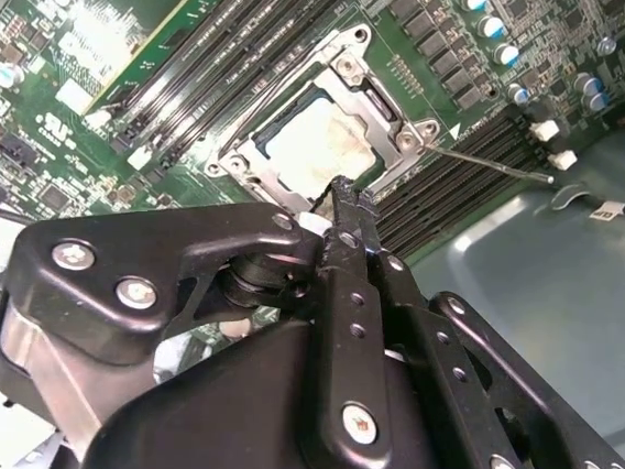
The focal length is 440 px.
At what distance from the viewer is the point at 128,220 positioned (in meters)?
0.084

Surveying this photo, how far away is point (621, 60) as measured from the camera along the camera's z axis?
19.9 centimetres

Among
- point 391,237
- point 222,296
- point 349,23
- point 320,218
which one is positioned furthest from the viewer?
point 391,237

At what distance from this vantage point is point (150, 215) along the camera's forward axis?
89 millimetres

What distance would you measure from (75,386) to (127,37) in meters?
0.171

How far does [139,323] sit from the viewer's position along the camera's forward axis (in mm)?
65

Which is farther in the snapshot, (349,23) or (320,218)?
(349,23)

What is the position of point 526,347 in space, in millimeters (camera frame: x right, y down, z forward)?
(89, 47, 179)

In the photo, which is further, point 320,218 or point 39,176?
point 39,176

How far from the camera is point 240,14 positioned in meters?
0.182

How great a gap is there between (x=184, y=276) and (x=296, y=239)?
0.034m

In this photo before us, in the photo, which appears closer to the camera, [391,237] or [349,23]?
[349,23]

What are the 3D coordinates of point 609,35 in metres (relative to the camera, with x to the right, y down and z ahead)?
(0.133, -0.089, 0.194)

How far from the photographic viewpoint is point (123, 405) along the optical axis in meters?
0.059

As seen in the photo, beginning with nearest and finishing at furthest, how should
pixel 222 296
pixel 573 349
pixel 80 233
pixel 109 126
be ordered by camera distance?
pixel 80 233 < pixel 222 296 < pixel 573 349 < pixel 109 126

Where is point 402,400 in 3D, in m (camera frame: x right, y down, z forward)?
(0.017, 0.031, 0.080)

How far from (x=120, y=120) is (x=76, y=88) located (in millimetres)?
24

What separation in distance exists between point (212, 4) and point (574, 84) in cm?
16.8

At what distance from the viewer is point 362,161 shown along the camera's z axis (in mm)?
213

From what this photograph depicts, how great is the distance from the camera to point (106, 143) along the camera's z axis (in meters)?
0.212

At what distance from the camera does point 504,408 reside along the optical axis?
0.098 meters

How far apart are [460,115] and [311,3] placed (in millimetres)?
86

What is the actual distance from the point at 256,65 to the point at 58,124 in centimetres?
10.0
